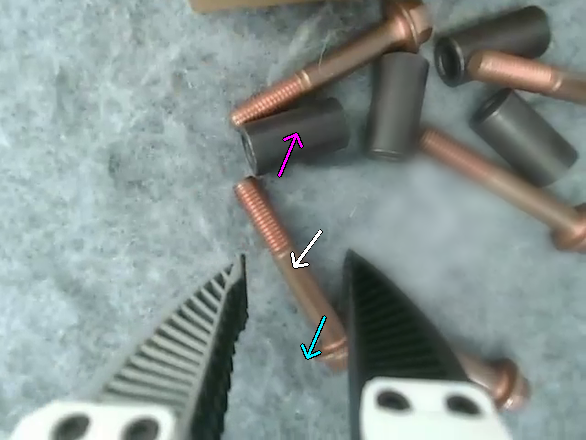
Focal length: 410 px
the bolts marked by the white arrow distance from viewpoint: 5.5 in
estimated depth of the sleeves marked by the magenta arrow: 5.3 in
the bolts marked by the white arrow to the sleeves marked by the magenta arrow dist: 1.7 in
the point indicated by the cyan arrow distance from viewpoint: 6.0 in
